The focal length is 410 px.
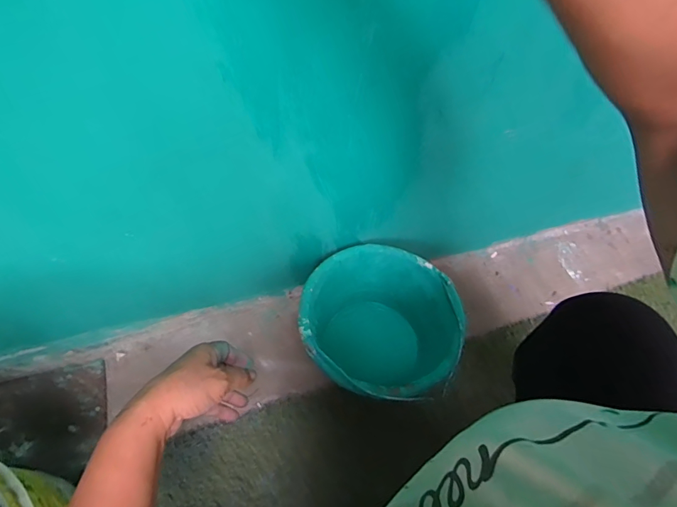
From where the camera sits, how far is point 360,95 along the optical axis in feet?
1.502

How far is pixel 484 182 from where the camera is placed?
69.0 centimetres

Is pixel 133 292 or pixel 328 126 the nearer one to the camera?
pixel 328 126

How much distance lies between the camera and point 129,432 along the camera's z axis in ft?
1.052

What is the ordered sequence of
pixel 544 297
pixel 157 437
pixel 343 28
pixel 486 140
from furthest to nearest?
pixel 544 297, pixel 486 140, pixel 343 28, pixel 157 437

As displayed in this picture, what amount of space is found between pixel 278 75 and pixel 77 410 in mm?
608

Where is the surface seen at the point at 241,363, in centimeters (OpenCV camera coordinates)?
(-11.0, 12.4, 46.6)

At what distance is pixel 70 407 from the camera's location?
658 mm

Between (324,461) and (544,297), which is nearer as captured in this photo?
(324,461)

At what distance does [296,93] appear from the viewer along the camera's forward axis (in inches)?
17.03

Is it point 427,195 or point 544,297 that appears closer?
point 427,195

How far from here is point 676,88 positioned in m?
0.217

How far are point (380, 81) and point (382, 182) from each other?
172 millimetres

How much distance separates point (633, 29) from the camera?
7.89 inches

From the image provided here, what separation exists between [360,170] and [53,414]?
24.02 inches

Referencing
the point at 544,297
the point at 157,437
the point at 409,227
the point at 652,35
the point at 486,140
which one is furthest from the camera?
the point at 544,297

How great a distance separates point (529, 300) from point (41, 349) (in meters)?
0.896

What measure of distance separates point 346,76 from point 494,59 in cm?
17.5

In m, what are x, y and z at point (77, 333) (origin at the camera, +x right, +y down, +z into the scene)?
(-0.448, 0.137, 0.708)

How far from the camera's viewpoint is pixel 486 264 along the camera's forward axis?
2.877 ft

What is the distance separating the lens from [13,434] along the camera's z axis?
25.01 inches

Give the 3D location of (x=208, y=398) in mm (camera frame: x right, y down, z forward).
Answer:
(-117, 130, 371)

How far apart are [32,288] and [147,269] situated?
15.4 centimetres
